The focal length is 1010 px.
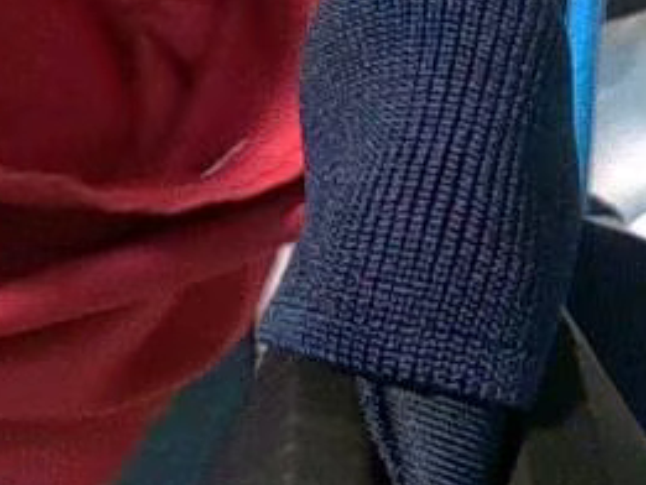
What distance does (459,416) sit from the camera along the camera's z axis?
0.07 metres

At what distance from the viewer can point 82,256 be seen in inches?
12.86

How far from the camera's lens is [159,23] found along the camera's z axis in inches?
13.38

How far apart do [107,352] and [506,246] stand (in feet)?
0.97

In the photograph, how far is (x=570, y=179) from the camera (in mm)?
78

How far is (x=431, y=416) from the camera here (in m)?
0.07

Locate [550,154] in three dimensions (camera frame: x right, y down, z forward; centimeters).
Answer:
(1.7, -0.7, 7.6)

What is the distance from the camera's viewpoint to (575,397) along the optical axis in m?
0.07

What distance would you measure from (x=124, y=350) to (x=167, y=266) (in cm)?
4.6

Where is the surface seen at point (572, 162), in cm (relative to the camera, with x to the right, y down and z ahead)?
(2.0, -0.6, 7.9)

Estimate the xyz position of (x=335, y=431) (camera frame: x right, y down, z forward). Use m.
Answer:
(0.001, 0.013, 0.071)

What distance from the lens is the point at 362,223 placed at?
74mm

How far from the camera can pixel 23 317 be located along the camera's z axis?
1.041ft

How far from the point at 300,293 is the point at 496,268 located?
0.01m

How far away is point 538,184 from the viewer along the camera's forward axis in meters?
0.07
